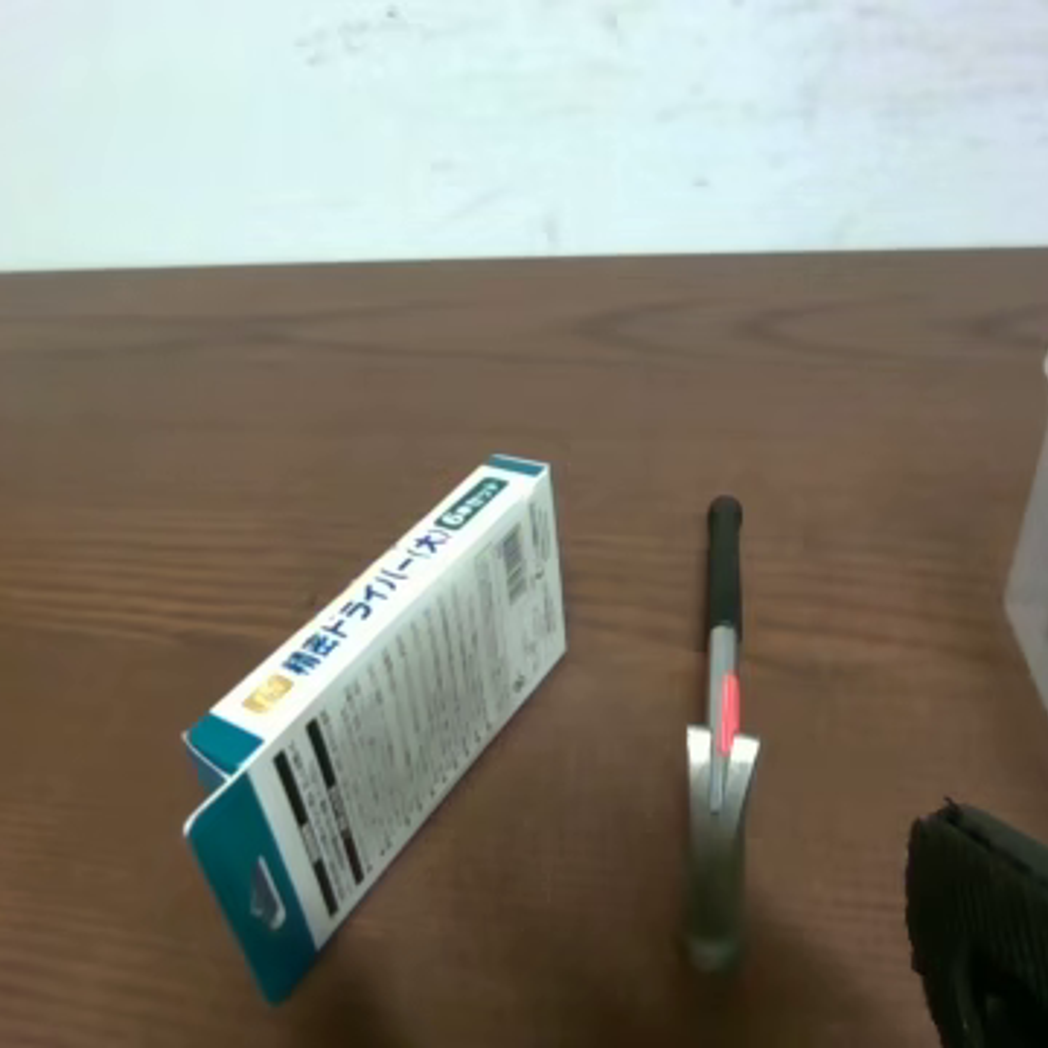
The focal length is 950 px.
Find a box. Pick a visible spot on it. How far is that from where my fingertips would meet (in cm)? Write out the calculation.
Where the fingertips would meet: at (428, 859), depth ≈ 9.5 cm
Box: at (336, 743), depth ≈ 23.0 cm
Forward = object depth - fingertip depth = 23.0 - 9.5 = 13.5 cm
Right of the fingertips ≈ -2.4 cm
Down from the fingertips ≈ 1.9 cm
Straight-line distance = √(forward² + right² + down²) = √(13.5² + (-2.4)² + 1.9²) = 13.8 cm
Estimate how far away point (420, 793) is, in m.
0.271
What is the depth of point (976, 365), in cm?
45.5
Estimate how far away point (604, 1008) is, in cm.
23.4
